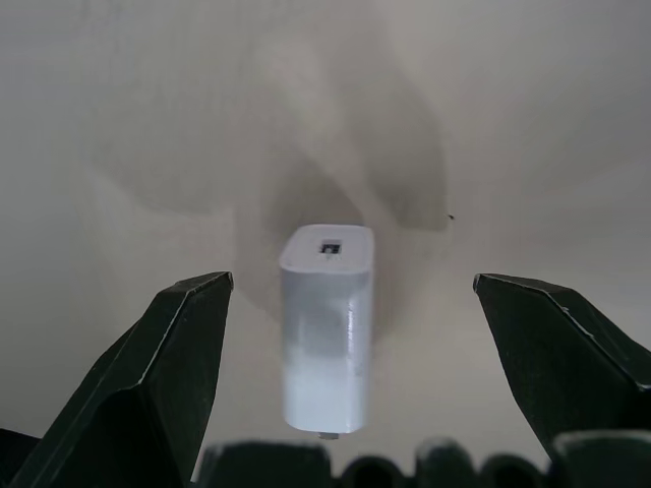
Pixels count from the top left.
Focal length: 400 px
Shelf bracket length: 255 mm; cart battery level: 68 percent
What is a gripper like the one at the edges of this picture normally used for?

Grasping and holding objects

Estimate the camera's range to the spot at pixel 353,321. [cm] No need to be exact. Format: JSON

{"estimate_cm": 10}

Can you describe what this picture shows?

A small white device with a port in its end sits on a pale surface between the two dark jaws of a gripper.

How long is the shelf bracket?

255 mm

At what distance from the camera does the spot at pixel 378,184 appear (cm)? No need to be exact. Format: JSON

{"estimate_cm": 12}

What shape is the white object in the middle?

It is a rectangular block with rounded corners.

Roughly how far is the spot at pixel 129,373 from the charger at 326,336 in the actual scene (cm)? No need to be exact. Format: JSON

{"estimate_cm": 5}

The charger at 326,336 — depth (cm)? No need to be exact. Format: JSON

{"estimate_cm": 10}

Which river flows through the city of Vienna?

The Danube

